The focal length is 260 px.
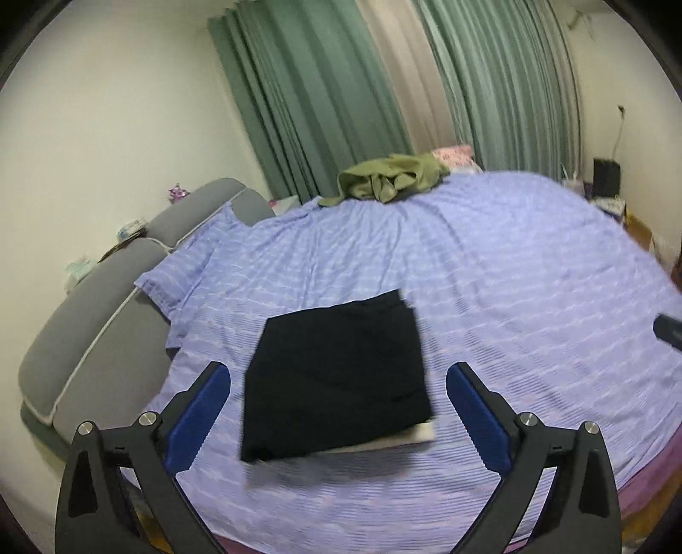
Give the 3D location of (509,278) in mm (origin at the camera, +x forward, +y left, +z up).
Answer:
(611, -467, 31)

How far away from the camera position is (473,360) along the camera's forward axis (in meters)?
0.48

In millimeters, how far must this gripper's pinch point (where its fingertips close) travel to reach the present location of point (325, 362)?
307

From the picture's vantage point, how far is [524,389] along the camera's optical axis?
0.39m

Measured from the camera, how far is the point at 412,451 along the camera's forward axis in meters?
0.39

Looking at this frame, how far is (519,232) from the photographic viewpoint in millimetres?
755

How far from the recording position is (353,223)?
118.2 cm

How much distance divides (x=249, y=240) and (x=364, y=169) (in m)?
0.79

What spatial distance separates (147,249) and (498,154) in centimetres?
257.1

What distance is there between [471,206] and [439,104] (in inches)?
54.05

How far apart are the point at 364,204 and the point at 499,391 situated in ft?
3.86

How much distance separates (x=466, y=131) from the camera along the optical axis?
1.72m

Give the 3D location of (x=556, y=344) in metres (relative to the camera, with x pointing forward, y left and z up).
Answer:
(0.414, -0.474, -0.119)

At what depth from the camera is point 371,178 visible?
1.37 meters

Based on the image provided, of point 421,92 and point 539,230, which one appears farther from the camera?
point 421,92

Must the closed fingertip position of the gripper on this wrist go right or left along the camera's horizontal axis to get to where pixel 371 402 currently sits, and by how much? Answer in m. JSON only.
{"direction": "right", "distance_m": 0.048}

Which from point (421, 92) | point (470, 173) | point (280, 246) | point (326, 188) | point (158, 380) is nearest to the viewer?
point (158, 380)

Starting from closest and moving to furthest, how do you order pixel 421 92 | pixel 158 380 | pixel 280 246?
pixel 158 380 → pixel 280 246 → pixel 421 92

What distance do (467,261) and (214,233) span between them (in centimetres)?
105.6

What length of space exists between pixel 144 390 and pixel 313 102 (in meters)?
2.27

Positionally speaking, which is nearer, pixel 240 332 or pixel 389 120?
pixel 240 332

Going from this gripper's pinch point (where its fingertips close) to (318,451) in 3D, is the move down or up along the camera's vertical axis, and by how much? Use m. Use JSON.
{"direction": "down", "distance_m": 0.206}

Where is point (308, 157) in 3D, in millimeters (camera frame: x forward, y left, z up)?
(2075, 260, 1150)

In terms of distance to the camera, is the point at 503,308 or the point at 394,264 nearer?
the point at 503,308

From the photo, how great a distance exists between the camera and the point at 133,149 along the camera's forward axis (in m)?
0.95

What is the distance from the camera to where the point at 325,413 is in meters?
0.36

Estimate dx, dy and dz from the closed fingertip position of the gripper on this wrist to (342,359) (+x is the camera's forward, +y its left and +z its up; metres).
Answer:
(0.287, -0.006, -0.078)
